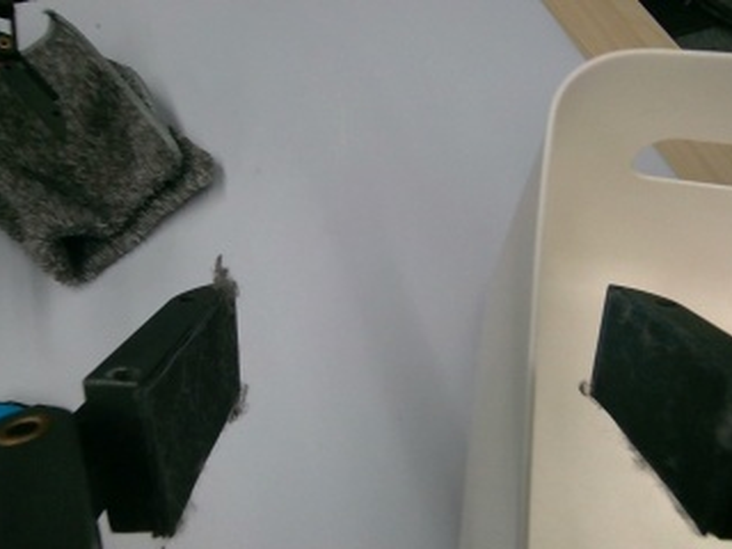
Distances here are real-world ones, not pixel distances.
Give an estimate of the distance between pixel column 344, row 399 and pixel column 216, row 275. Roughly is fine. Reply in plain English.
Roughly 106 millimetres in a straight line.
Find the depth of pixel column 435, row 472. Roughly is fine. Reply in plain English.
About 247 millimetres from the camera.
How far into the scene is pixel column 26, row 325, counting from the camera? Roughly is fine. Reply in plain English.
Close to 289 millimetres.
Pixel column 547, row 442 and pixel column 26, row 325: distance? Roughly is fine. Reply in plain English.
It's about 294 millimetres.
